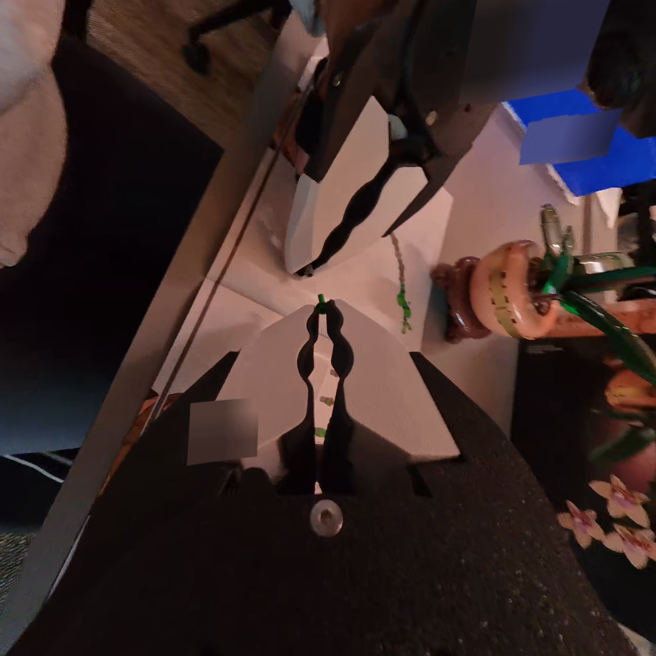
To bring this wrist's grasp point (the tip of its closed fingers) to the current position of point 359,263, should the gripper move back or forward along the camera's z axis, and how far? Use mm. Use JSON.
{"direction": "forward", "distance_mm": 71}

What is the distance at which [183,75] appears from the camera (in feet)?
2.65

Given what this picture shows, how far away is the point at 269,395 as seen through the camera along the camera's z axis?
0.257 ft

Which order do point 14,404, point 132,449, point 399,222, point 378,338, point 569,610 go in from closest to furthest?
point 569,610
point 132,449
point 378,338
point 399,222
point 14,404

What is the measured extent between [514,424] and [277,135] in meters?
0.37

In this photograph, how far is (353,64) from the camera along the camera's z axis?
0.10 metres

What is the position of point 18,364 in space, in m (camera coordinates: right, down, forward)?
(-0.223, 0.026, 0.198)

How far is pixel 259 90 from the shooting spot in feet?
0.59

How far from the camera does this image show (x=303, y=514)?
50mm

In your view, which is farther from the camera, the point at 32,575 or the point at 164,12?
the point at 164,12

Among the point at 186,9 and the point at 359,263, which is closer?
the point at 359,263

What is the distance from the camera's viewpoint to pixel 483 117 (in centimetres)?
14.6

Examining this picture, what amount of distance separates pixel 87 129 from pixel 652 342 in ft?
1.70

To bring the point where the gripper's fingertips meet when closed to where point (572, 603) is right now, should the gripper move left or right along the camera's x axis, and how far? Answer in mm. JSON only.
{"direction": "right", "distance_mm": 39}

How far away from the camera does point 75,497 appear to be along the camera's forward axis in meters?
0.12

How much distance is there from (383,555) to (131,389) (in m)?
0.14

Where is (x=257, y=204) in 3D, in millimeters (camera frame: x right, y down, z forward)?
(-44, -78, 173)

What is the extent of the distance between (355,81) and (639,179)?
574 mm

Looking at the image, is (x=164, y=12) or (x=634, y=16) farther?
(x=164, y=12)

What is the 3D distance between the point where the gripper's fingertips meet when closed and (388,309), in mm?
98

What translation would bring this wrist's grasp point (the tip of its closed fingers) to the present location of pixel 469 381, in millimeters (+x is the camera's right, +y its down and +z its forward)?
(146, 65, 138)

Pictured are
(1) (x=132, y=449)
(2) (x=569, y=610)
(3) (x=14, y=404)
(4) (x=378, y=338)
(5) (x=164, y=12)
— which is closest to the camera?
(2) (x=569, y=610)

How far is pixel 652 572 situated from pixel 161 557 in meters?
0.35

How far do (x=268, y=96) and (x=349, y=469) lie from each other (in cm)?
24.4

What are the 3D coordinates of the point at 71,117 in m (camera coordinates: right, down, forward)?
(-0.197, -0.162, 0.212)

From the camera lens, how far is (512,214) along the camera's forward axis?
1.184 feet

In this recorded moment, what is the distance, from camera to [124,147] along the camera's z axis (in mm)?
235
